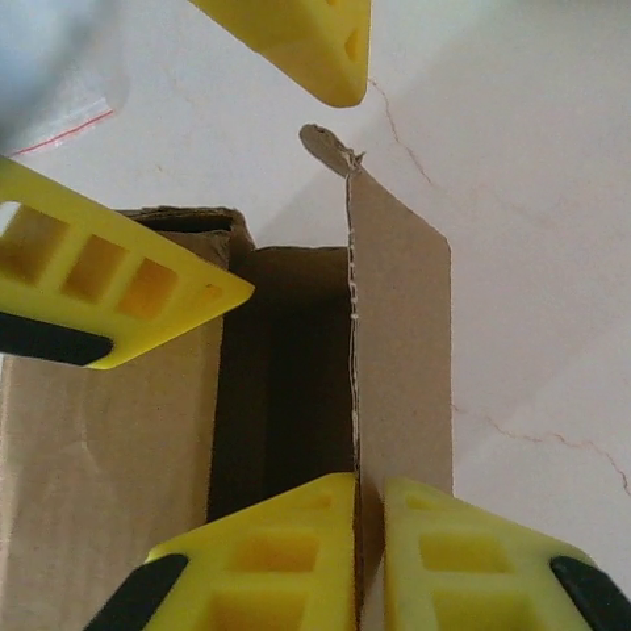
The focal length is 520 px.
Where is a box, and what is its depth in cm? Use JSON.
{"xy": [375, 303], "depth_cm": 9.8}
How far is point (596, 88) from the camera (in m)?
0.305
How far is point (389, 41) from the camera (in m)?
0.300
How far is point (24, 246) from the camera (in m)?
0.078
